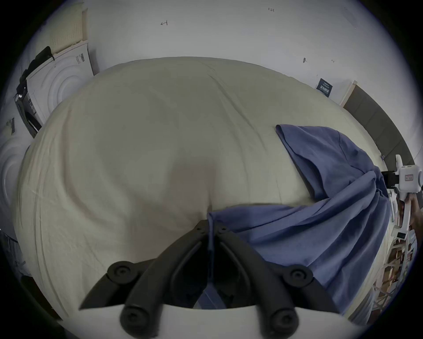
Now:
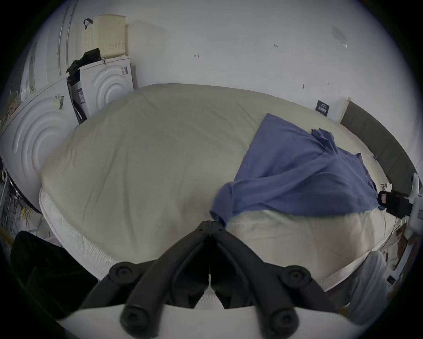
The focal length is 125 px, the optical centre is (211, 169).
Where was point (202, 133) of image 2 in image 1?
[103, 174]
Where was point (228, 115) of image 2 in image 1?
[177, 104]
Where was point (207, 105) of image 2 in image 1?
[151, 87]
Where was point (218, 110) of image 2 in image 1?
[163, 96]
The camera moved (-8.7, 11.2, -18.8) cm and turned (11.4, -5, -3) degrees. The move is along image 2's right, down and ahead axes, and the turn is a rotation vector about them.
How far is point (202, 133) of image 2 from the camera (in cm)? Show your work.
In image 1: (103, 174)
Lens distortion: too large to triangulate
Depth by eye ≈ 29.9 cm
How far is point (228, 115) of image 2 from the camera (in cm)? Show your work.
In image 1: (177, 104)
Lens distortion: too large to triangulate
Depth by eye ≈ 38.5 cm
